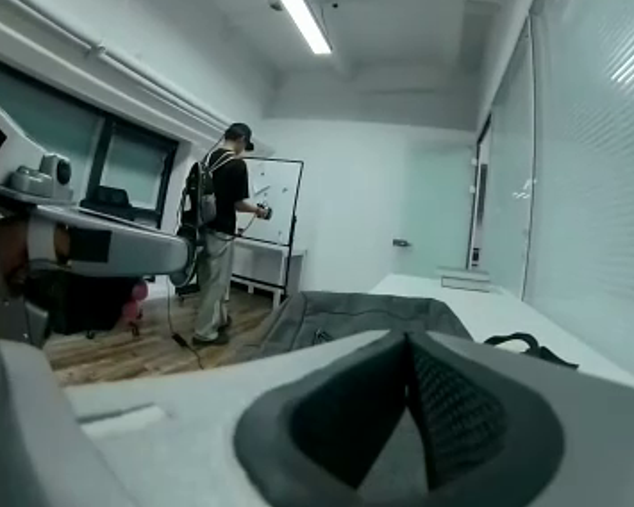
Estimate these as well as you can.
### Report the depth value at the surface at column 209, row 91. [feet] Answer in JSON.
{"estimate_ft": 10.4}

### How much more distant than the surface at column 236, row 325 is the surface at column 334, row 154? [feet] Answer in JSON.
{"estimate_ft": 2.2}

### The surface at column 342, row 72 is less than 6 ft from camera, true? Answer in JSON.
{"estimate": false}

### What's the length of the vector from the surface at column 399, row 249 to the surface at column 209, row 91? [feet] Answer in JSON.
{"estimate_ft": 10.3}

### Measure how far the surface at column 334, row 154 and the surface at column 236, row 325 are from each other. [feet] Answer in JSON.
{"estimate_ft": 7.9}

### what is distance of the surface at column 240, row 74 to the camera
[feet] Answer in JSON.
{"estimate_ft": 11.2}

